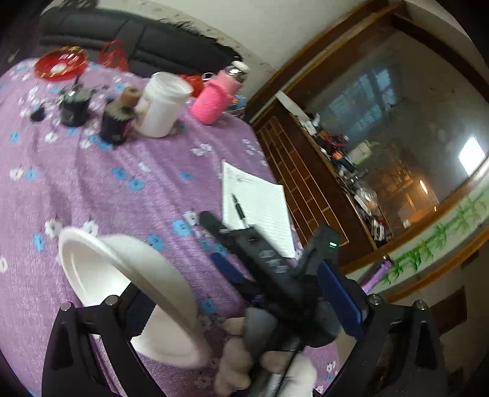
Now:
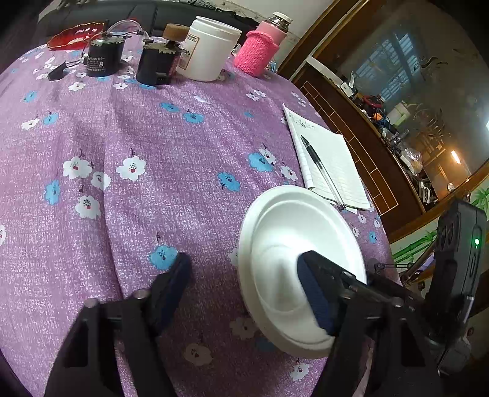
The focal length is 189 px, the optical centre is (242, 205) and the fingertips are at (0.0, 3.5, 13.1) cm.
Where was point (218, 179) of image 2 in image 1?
[148, 240]
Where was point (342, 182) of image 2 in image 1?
[267, 234]
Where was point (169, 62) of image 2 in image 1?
[122, 127]
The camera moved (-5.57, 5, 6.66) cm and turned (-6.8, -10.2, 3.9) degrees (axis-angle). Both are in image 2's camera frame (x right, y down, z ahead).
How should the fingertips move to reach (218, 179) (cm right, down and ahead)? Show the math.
Same point in image 1: (148, 240)
Lens distortion: too large to triangulate
Depth by eye ~ 17.2 cm
Right of the camera = (x - centre x) * depth / focal length = (218 - 242) * 17.2 / 189 = -2.2 cm
Down from the camera = (y - centre y) * depth / focal length = (179 - 205) * 17.2 / 189 = -2.4 cm
From the fingertips = (right, down, depth) - fingertips = (-2.2, -2.4, 17.2) - (0.0, 3.5, 13.1) = (-2.2, -5.9, 4.1) cm
Would closing now pinch that exact spot? no
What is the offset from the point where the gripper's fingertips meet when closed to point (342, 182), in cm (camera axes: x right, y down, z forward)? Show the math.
Same point in image 1: (267, 234)
Lens distortion: too large to triangulate
Depth by eye ~ 29.3 cm
Right of the camera ~ 17.3 cm
Down from the camera ~ -4.0 cm
From the fingertips = (right, down, depth) - fingertips = (17.3, -4.0, 29.3) - (0.0, 3.5, 13.1) = (17.3, -7.5, 16.2) cm
Would closing now pinch that exact spot? no
